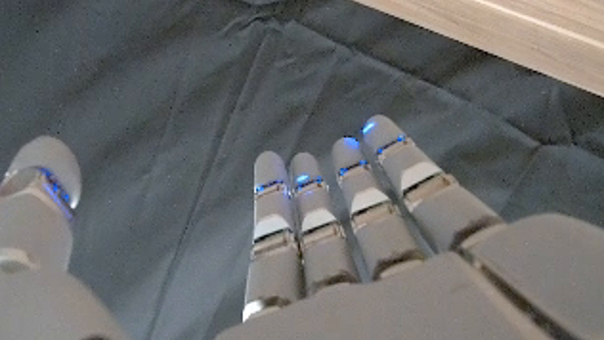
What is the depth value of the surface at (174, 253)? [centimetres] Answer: 68.7 cm from the camera.
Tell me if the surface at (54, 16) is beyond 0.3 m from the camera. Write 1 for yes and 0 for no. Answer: 1
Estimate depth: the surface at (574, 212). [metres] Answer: Estimated at 0.578 m.
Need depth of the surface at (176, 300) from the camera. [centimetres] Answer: Approximately 69.9 cm.
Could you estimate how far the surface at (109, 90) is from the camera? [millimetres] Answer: It's about 671 mm away.
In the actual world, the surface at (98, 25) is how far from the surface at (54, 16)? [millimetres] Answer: About 80 mm, straight-line.
